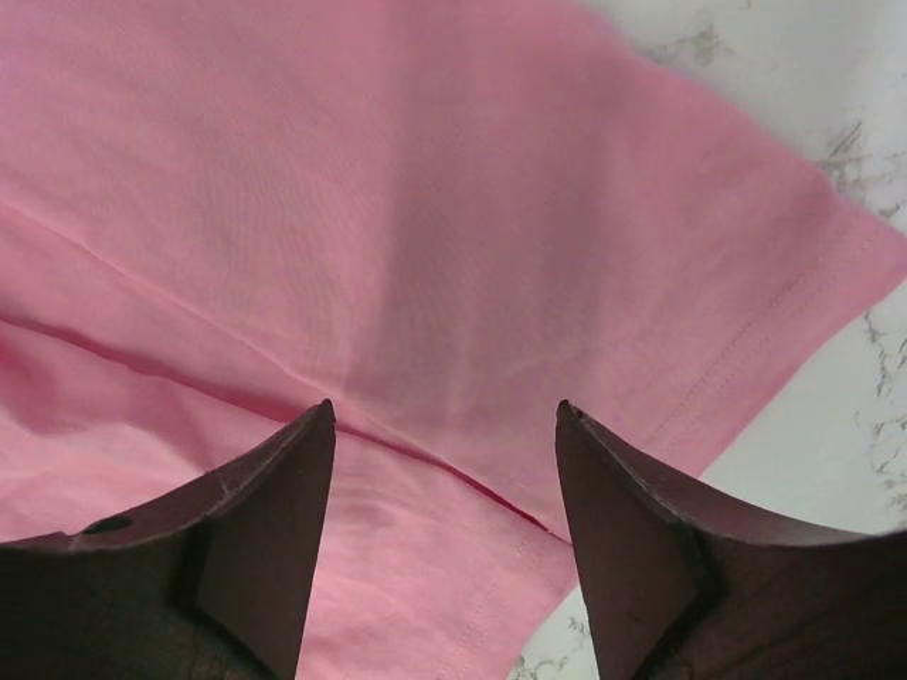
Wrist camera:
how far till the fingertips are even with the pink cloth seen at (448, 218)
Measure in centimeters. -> 4.5 cm.
